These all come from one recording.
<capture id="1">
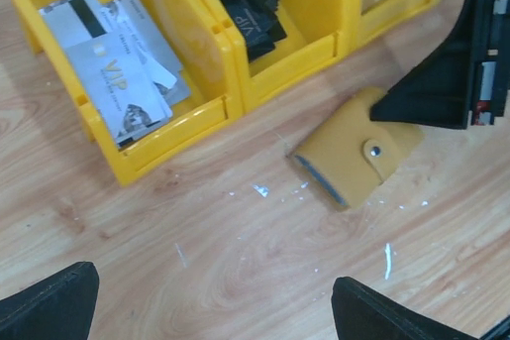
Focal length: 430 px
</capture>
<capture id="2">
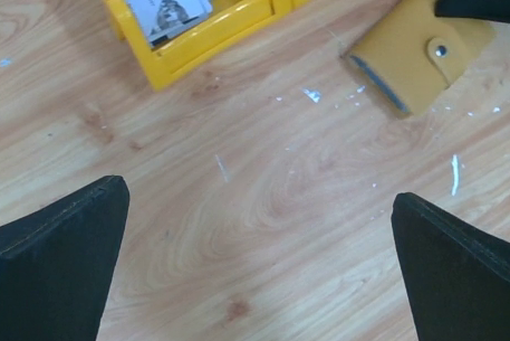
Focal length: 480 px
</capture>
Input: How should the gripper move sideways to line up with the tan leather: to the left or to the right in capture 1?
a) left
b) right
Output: b)
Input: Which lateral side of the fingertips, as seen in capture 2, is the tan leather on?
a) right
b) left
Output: a)
